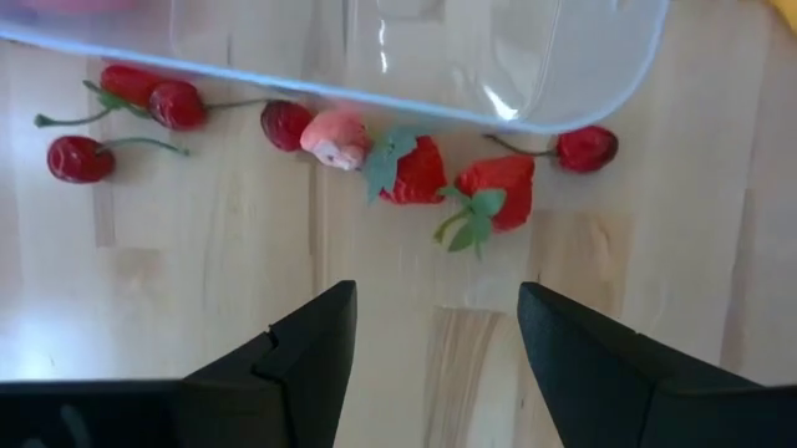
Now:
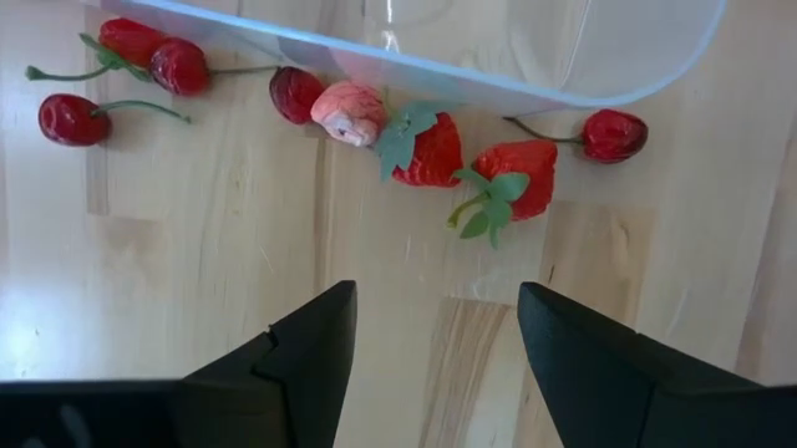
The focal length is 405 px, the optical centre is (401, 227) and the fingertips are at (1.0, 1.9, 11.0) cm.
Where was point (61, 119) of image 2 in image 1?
[68, 159]
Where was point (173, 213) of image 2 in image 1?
[177, 241]
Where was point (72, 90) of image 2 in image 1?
[77, 131]
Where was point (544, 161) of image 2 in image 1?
[521, 175]
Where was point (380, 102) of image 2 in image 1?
[365, 128]
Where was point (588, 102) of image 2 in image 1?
[550, 128]
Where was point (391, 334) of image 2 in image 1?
[389, 345]
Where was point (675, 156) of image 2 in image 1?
[647, 163]
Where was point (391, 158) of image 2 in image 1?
[377, 180]
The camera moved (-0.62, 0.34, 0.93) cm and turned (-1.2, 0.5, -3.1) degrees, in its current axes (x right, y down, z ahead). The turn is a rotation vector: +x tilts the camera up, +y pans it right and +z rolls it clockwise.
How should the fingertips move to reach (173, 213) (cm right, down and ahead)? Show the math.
In image 1: (177, 241)
Lens distortion: small
Without the rotation = (177, 241) rotated by (1.2, -0.5, 3.1) degrees = (172, 220)
Parallax in y = 220 - 213 = 7 px, too small to triangulate
Depth by eye ≈ 19.3 cm
Right of the camera = (x - centre x) * depth / focal length = (173 - 401) * 19.3 / 405 = -10.9 cm
Down from the camera = (y - centre y) * depth / focal length = (213 - 227) * 19.3 / 405 = -0.7 cm
From the fingertips = (right, down, depth) - fingertips = (-10.9, -0.7, 19.3) - (1.0, 1.9, 11.0) = (-11.9, -2.6, 8.3) cm
Is that point where the fingertips would close? no
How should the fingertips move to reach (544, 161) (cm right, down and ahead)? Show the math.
In image 1: (521, 175)
Lens distortion: small
Without the rotation = (521, 175) rotated by (1.2, -0.5, 3.1) degrees = (520, 173)
Parallax in x = 520 - 544 = -24 px
Pixels from centre = 520 - 401 = 119 px
Depth = (focal length * move right - pixels from centre * move ahead) / parallax = (405 * (-0.62) - 119 * 0.93) / (-24) = (-251.1 - 110.67) / (-24) = -361.77 / (-24) = 15.1 cm
Right of the camera = (x - centre x) * depth / focal length = (544 - 401) * 15.1 / 405 = 5.3 cm
Down from the camera = (y - centre y) * depth / focal length = (161 - 227) * 15.1 / 405 = -2.5 cm
From the fingertips = (right, down, depth) - fingertips = (5.3, -2.5, 15.1) - (1.0, 1.9, 11.0) = (4.3, -4.4, 4.1) cm
Is that point where the fingertips would close? no
